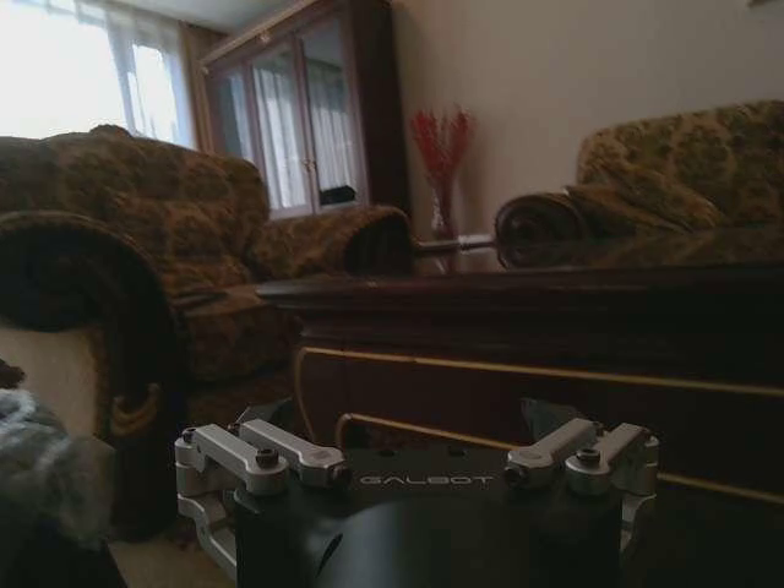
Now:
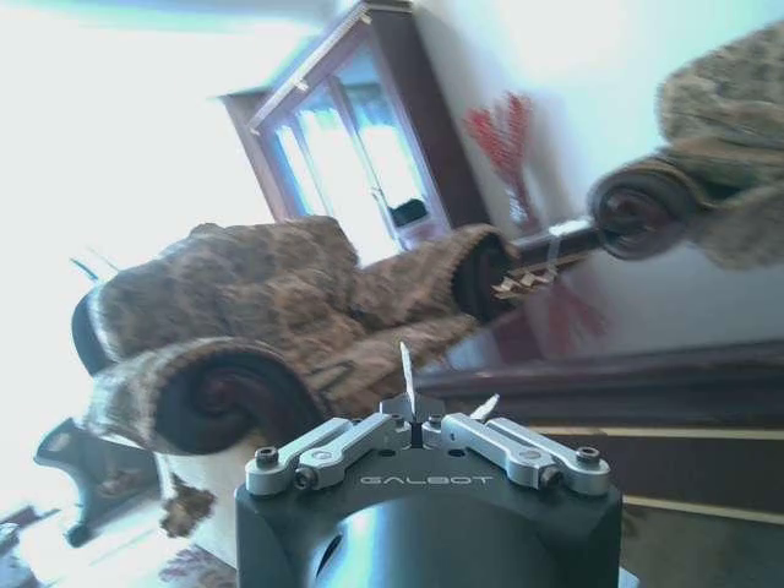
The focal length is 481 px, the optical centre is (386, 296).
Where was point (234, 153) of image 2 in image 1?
[177, 85]
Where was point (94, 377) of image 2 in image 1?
out of view
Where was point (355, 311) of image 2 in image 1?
[250, 260]
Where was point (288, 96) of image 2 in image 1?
[247, 43]
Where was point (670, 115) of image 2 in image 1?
[585, 166]
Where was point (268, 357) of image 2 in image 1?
[130, 251]
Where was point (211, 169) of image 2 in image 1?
[147, 93]
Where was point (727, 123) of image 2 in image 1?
[624, 179]
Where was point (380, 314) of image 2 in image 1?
[272, 266]
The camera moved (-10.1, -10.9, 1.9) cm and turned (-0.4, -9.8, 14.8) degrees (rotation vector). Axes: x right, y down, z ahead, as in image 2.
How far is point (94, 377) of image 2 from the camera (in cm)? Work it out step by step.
Same point in image 1: out of view, so can't triangulate
Depth ≈ 143.1 cm
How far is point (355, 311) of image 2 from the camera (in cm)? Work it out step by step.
Same point in image 1: (250, 260)
Lens distortion: small
With the camera's turn undone = (250, 260) rotated by (0.4, 9.8, -14.8) degrees = (330, 282)
Parallax in y = 282 − 311 = -29 px
Pixels from centre = 282 − 296 = -14 px
Depth = (focal length × move down − pixels from centre × move ahead) / parallax = (481 × (-10.9) − (-14) × 1.9) / (-29) = (-5242.9 − (-26.6)) / (-29) = -5216.3 / (-29) = 179.9 cm
